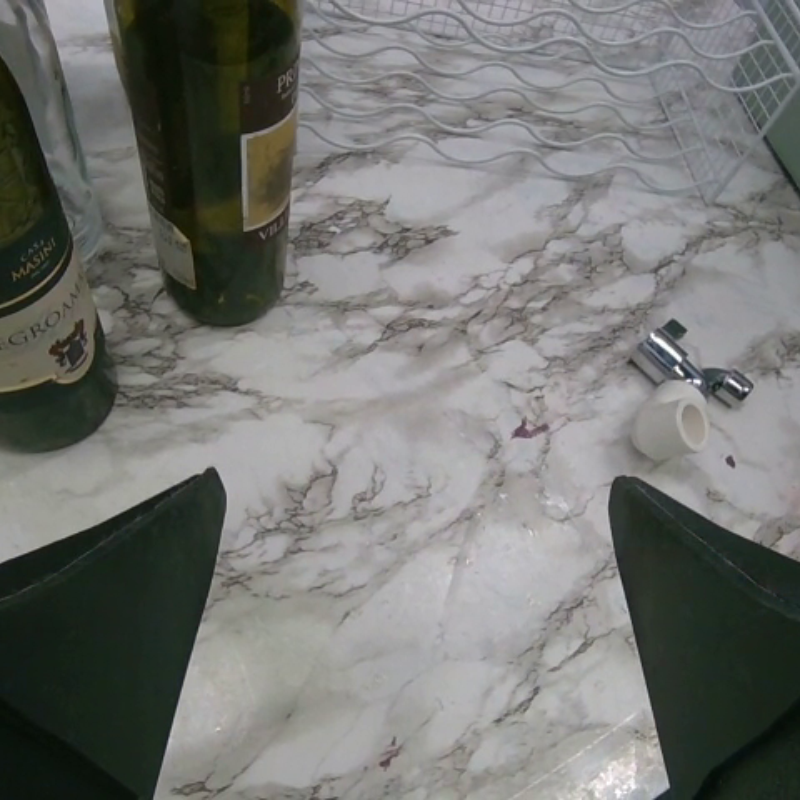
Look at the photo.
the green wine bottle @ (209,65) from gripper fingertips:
0.211 m
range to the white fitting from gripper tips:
0.274 m
